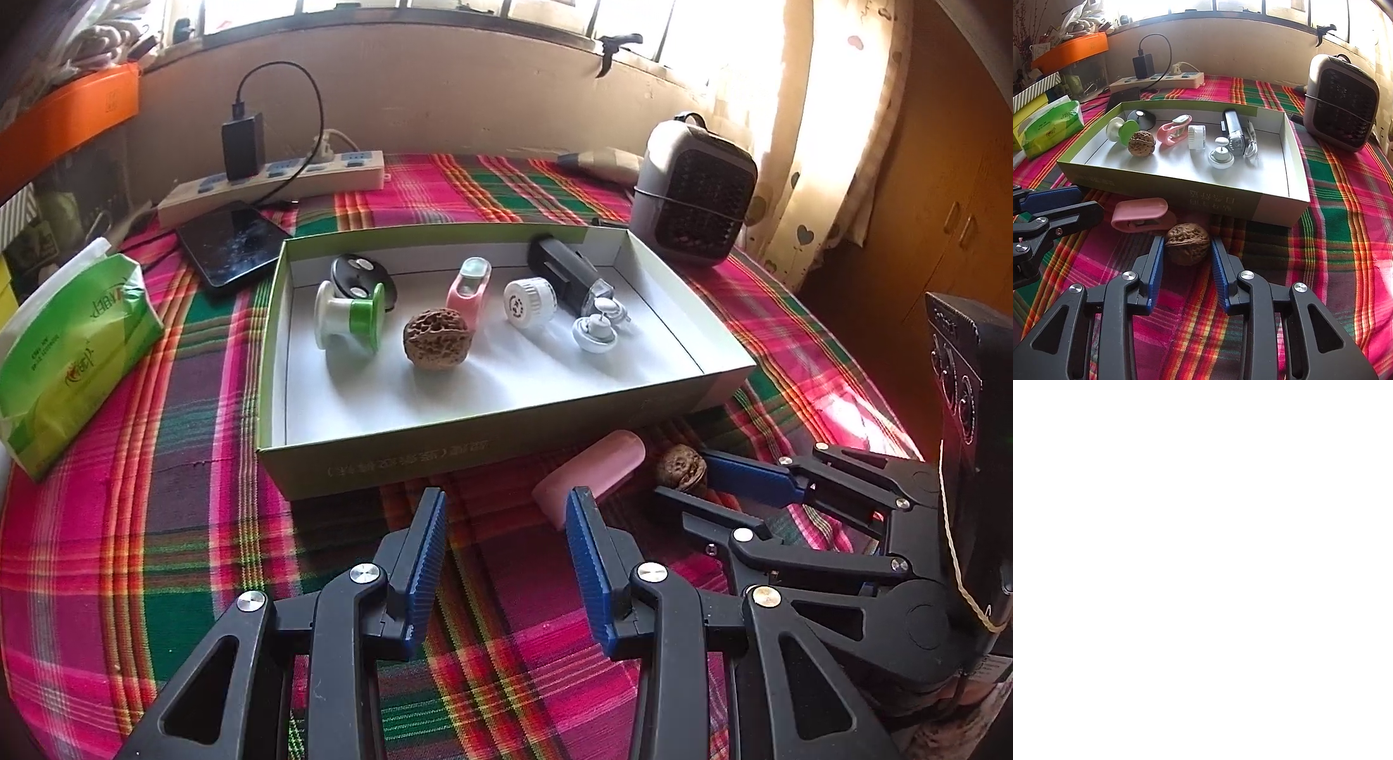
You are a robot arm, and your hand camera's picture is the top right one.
From the viewpoint, point (x=1264, y=73) is farther than the pink case near (x=1140, y=216) by approximately 12.4 inches.
From the viewpoint, point (x=1172, y=323) is farther than point (x=1273, y=303) by approximately 1.0 inches.
From the viewpoint, point (x=1280, y=166) is farther than point (x=1331, y=247) by approximately 2.4 inches.
From the viewpoint, point (x=1122, y=113) is farther than the loose walnut near (x=1187, y=253) by approximately 5.5 inches.
Looking through the camera, point (x=1337, y=237) is about 5.0 inches away.
